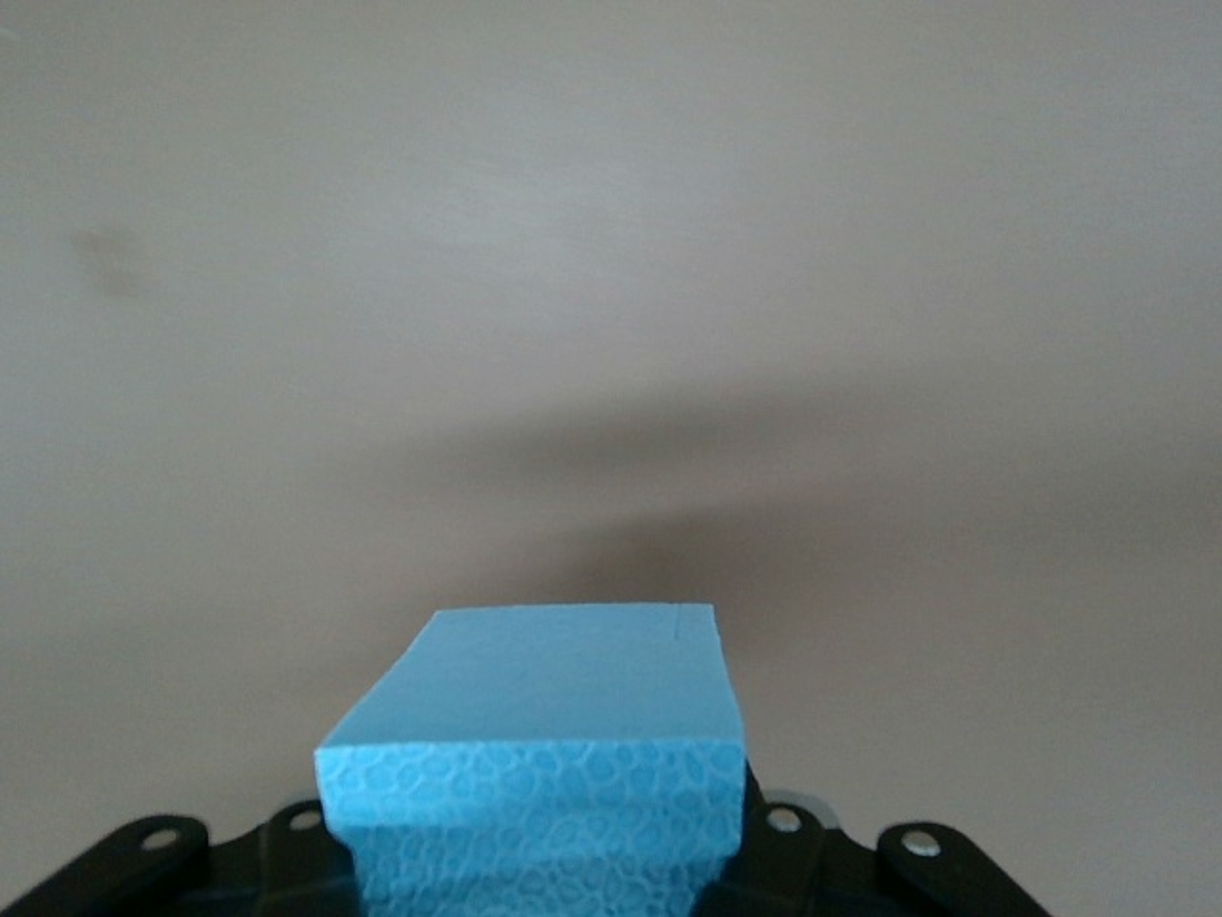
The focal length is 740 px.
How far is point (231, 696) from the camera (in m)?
0.346
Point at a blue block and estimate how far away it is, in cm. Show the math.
Location: (545, 763)
Opposite edges: (316, 760), (743, 760)
Span in pixels = 743 - 316 = 427 px
Actual span ≈ 6.2 cm
Distance from the camera = focal length · actual span / span in pixels = 740 · 6.2 / 427 = 10.7 cm
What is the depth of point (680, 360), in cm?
31.6
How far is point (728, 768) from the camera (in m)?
0.109
